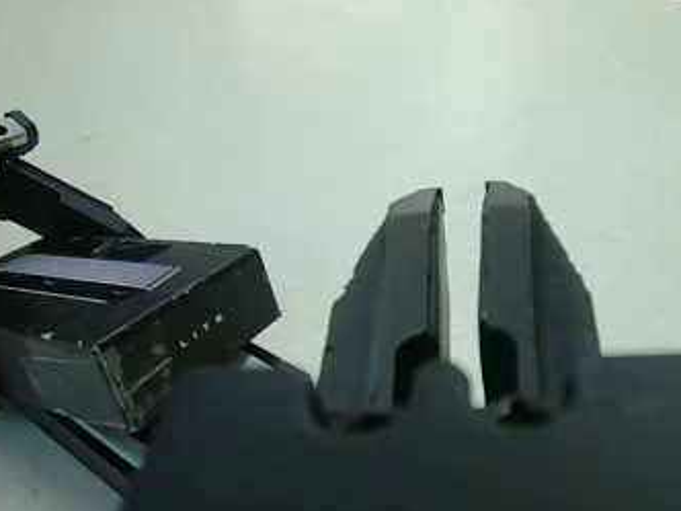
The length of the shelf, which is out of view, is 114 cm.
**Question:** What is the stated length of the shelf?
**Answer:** The stated length of the shelf is 114 cm.

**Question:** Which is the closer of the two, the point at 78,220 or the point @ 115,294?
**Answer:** The point @ 115,294.

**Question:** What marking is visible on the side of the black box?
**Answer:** The side of the black box bears small, light-coloured lettering that appears to read "LITE".

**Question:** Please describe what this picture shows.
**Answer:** The picture shows a dark two-fingered gripper in the foreground above a pale surface, with a worn black box and other dark parts at the left.

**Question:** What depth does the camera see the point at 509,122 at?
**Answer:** 35.1 centimeters.

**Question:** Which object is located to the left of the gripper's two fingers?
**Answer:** A black box is located to the left of the gripper's two fingers.

